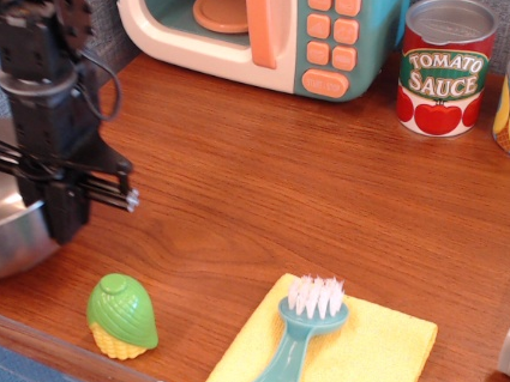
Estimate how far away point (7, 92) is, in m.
0.375
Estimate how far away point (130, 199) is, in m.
0.424
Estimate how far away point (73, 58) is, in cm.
37.7
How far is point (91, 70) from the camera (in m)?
0.410
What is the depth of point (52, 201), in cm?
42.5
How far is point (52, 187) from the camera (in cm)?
41.7
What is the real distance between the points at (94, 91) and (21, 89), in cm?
5.4
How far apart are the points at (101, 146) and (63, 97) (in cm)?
3.8
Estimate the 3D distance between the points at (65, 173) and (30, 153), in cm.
2.2
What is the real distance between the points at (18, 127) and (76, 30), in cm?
6.6
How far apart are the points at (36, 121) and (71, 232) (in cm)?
7.6
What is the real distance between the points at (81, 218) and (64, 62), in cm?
10.8
